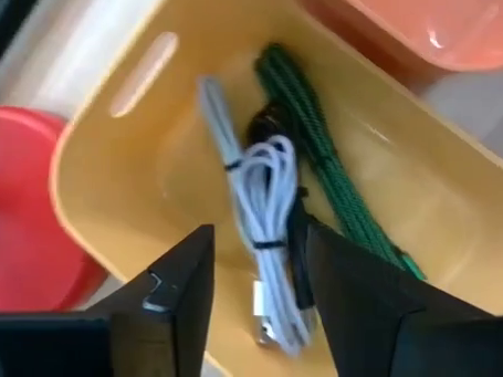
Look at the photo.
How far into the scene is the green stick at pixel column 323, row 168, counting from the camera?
194 mm.
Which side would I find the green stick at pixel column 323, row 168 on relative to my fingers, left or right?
Right.
